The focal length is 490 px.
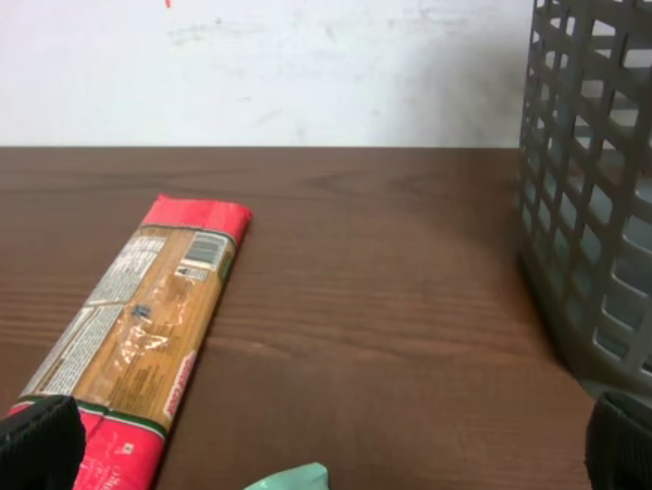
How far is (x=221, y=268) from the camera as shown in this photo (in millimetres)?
373

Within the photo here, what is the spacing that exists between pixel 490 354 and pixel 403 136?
0.353m

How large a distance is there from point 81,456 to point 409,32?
1.775 ft

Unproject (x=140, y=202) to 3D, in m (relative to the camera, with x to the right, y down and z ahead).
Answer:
(-0.192, -0.044, 0.495)

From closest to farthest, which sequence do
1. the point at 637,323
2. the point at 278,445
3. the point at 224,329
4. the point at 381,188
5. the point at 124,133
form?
the point at 637,323
the point at 278,445
the point at 224,329
the point at 381,188
the point at 124,133

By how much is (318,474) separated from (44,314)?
245mm

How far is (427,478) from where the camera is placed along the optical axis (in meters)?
0.247

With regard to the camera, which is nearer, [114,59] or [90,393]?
[90,393]

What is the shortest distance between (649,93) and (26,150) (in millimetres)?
673

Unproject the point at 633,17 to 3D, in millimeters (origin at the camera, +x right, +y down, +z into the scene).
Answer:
(124, -92, 200)

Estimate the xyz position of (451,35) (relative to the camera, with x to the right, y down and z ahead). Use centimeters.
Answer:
(13.7, -23.1, 54.0)

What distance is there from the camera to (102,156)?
0.597 meters

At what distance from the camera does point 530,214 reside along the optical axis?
0.354 meters

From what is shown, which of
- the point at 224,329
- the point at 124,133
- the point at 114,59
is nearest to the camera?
the point at 224,329

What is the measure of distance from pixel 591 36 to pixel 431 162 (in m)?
0.322

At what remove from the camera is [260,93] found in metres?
0.583

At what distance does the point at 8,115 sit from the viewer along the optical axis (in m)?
0.608

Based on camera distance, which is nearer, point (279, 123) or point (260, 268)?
point (260, 268)

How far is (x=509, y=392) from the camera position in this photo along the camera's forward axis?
11.52 inches

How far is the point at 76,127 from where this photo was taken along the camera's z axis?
613mm

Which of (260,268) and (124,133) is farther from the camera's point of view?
(124,133)

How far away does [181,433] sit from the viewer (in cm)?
26.7

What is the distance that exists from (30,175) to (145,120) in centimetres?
14.9
